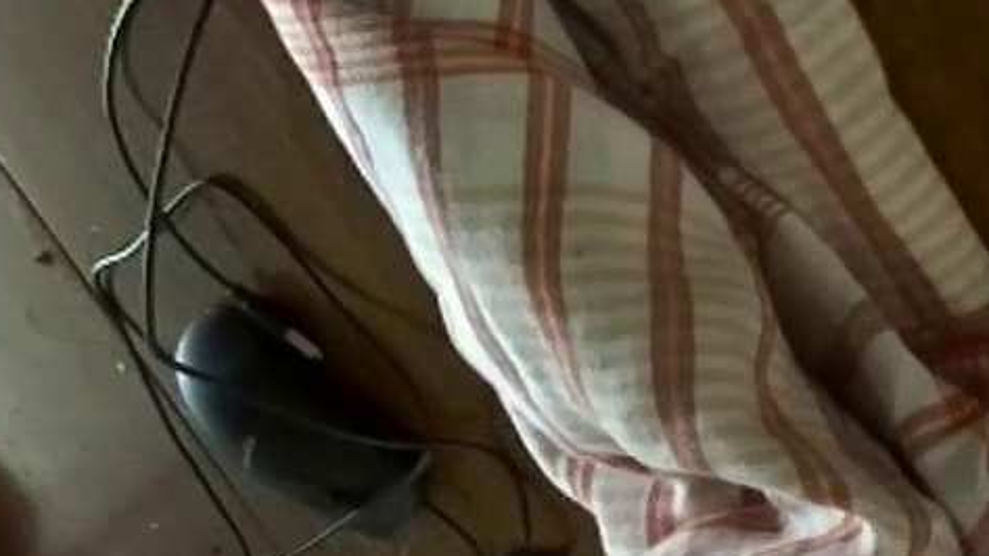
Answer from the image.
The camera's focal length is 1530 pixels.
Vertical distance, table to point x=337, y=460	0.9 inches
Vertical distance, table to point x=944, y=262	0.6 inches
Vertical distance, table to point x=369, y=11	2.2 inches
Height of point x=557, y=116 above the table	2.2 inches
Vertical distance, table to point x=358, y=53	2.5 inches
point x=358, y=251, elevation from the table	0.0 inches
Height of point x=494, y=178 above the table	2.8 inches
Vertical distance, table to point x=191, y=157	0.0 inches
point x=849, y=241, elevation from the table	0.8 inches
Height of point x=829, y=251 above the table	1.0 inches
